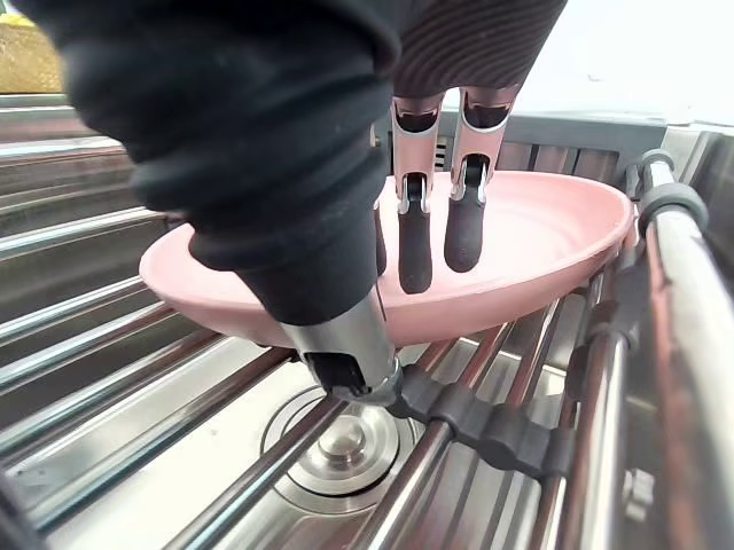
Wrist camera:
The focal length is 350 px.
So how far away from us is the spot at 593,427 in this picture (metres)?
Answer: 0.062 m.
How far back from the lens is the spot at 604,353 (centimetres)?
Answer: It's about 7.7 cm away.
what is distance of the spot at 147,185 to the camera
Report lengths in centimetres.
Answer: That's 4.2 cm.
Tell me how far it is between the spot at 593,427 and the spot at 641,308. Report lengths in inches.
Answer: Estimated: 2.3 in.
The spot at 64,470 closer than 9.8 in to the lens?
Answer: yes
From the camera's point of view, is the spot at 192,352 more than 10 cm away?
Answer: yes
